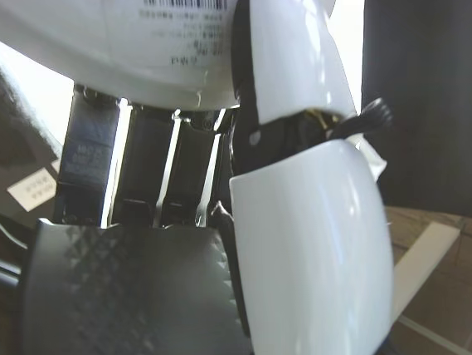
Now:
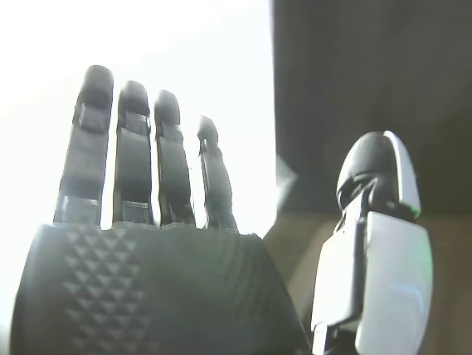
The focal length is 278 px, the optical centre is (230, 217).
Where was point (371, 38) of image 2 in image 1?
out of view
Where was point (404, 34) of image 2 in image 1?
out of view
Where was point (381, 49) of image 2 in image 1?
out of view
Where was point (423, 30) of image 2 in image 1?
out of view
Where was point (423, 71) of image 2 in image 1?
out of view
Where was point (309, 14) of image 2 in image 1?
out of view
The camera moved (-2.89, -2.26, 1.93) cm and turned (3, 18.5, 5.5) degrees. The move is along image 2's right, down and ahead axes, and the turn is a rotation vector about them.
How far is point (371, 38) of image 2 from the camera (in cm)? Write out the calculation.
In image 1: out of view, so can't triangulate
Estimated depth ≈ 71.8 cm
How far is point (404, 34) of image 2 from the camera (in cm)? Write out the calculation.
In image 1: out of view, so can't triangulate
Estimated depth ≈ 68.9 cm
